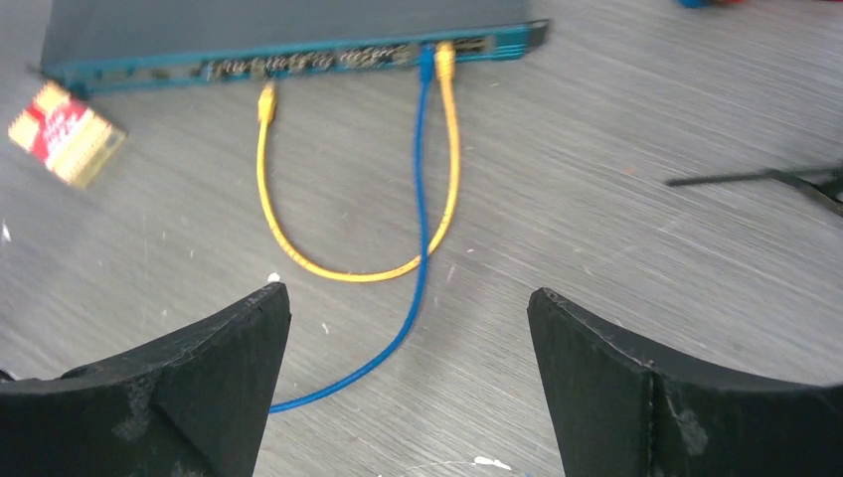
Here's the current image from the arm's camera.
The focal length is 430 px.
How much lateral travel brings the tool tip in line with the yellow plug located at [446, 55]? 2.9 cm right.
What left-right shift would put the TCP in line with the tripod? 31.6 cm right.
Project the fingertip-to-yellow plug located at [446, 55] vector onto the approach axis: how long is it? 26.9 cm.
How far should I advance the hand so its fingertips are level with the tripod? 15.7 cm.
